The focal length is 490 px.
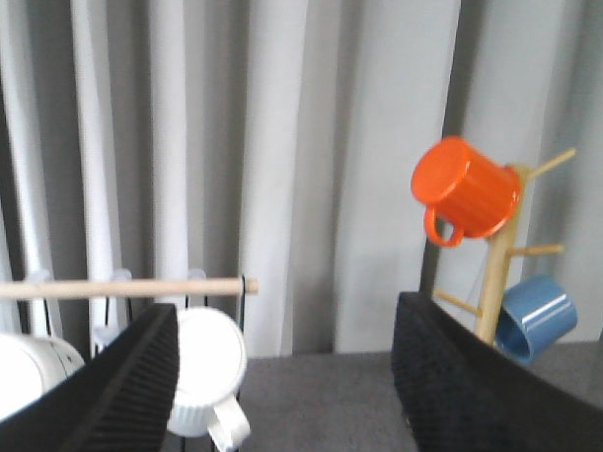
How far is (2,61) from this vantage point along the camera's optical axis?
0.463m

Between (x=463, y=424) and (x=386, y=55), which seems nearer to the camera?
(x=463, y=424)

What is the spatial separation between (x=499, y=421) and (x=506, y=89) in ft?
1.873

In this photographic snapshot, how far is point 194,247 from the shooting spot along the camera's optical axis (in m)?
0.567

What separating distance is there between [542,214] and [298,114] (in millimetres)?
342

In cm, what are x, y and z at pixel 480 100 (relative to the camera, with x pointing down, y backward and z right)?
(-14.8, -57.2, 21.0)

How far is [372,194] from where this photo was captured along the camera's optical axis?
591 millimetres

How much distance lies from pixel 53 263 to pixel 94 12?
27.4 cm

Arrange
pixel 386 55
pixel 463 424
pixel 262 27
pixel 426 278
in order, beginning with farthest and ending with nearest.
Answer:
pixel 426 278
pixel 386 55
pixel 262 27
pixel 463 424

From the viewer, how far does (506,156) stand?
586mm

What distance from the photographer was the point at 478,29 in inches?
21.55

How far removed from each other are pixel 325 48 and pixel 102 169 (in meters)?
0.275

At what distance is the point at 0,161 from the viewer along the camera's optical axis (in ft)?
1.664

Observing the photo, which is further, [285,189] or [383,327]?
[383,327]

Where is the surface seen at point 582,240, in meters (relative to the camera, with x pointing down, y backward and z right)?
(0.019, -0.659, 0.375)

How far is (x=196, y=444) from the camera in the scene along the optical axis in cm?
47.2

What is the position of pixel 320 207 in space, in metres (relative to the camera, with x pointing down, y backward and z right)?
(-0.023, -0.616, 0.024)

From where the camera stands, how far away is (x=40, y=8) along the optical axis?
1.545ft

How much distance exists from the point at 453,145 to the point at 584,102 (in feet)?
0.956

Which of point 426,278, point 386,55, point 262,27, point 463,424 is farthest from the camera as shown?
point 426,278

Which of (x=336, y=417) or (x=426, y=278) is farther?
(x=426, y=278)

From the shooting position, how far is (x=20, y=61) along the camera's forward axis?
0.464 metres

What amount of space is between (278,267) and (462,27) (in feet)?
1.136
